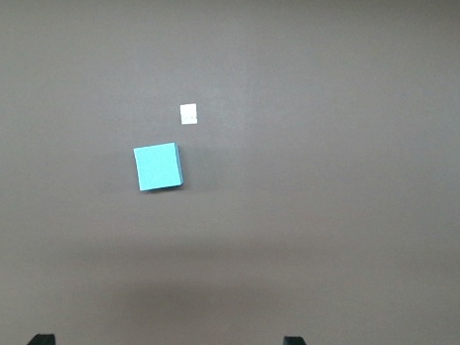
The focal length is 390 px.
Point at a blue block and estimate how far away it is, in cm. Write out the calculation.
Pixel: (158, 164)
Endpoints: (155, 146), (161, 188)
Size in pixels = sqrt((161 - 155)^2 + (188 - 146)^2) = 42 px
Actual size: about 6.0 cm
Distance from the camera = focal length * actual size / size in pixels = 390 * 6.0 / 42 = 55.7 cm
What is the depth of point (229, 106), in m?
0.60
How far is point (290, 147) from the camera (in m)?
0.60
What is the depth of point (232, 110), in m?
0.60
